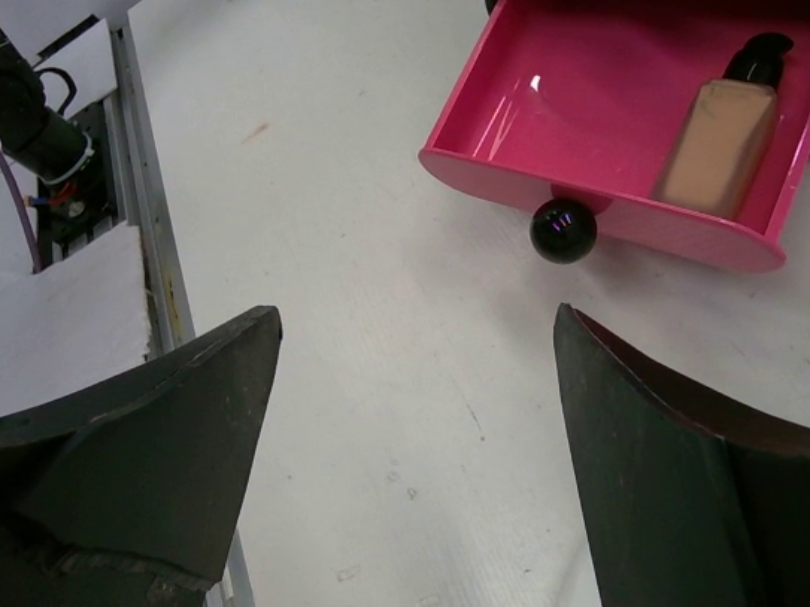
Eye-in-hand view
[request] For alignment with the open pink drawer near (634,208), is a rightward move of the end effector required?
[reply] Yes.
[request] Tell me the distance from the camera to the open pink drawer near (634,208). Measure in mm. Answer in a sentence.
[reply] From where the picture was taken, the open pink drawer near (634,208) is about 240 mm away.
